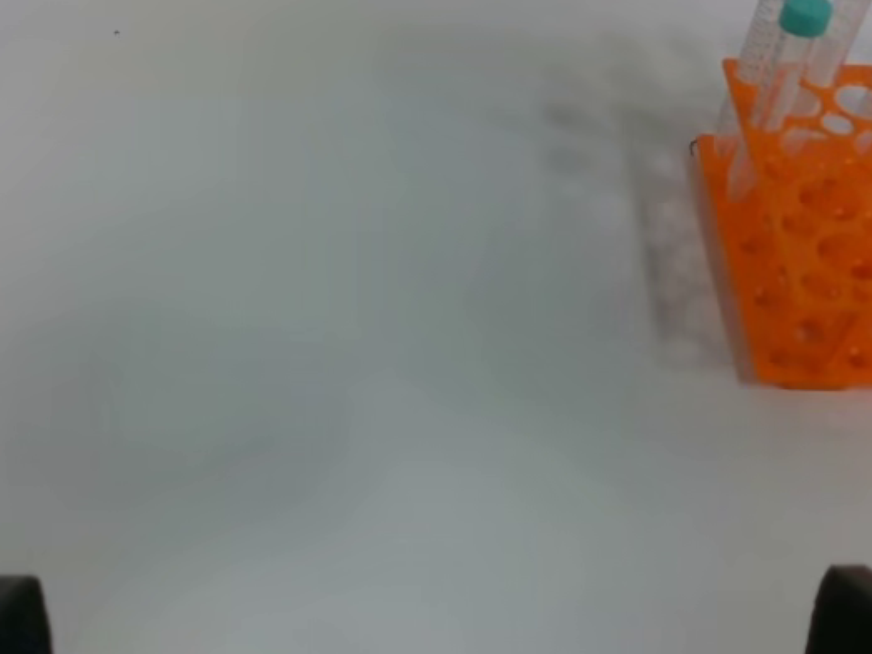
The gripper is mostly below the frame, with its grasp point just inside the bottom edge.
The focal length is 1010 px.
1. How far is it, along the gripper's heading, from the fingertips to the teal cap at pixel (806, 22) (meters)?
around 0.388 meters
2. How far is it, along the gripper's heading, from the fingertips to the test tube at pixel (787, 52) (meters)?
around 0.395 meters
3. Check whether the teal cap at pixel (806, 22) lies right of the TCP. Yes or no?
yes
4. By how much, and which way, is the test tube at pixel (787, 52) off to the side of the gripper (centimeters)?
right 17.6 centimeters
